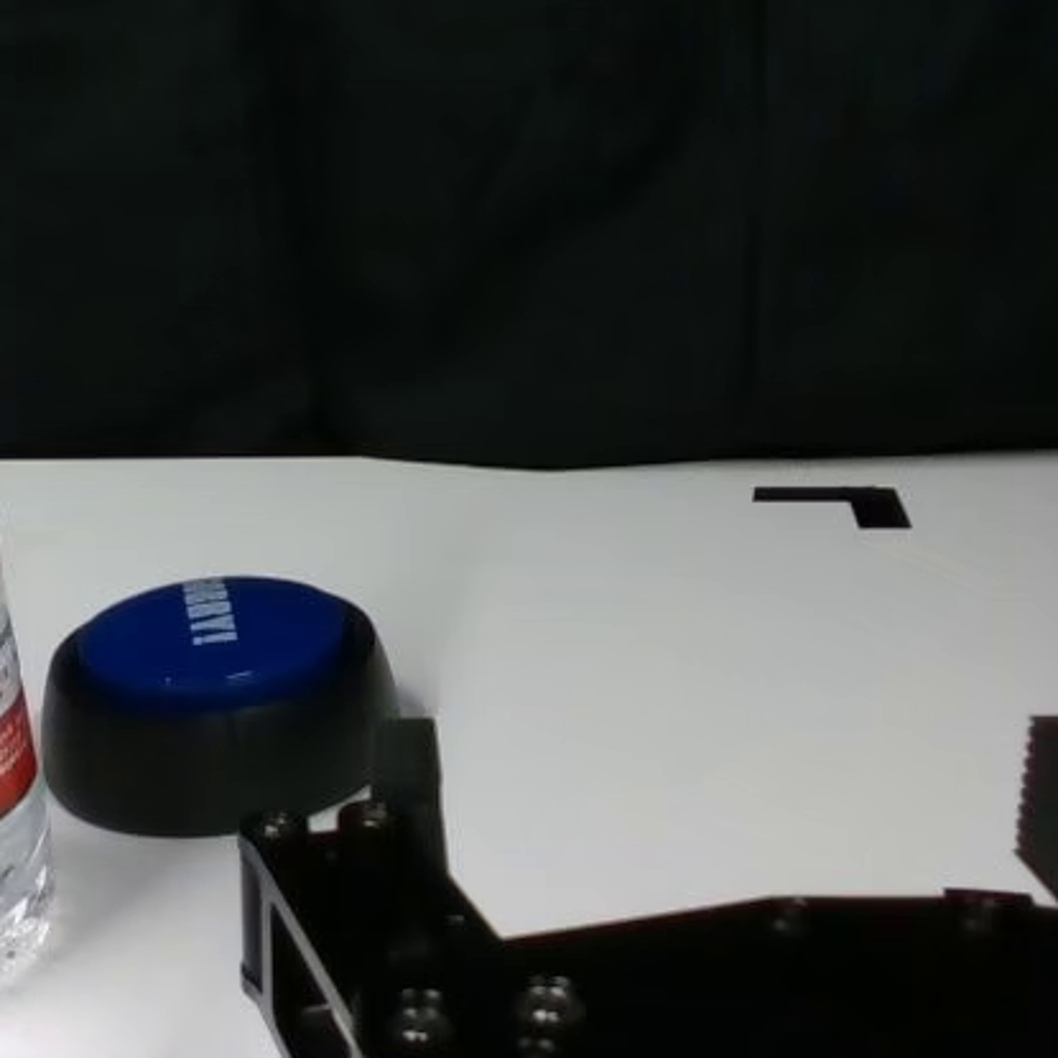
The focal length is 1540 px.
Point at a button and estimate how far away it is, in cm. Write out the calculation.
Position in the image: (223, 699)
Endpoints: (44, 707), (393, 707)
Size in pixels = 393 - 44 = 349 px
True size ~ 8.2 cm
Distance = focal length * true size / size in pixels = 1540 * 8.2 / 349 = 36.2 cm
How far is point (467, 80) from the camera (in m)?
0.533
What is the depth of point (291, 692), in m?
0.346
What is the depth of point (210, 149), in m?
0.583
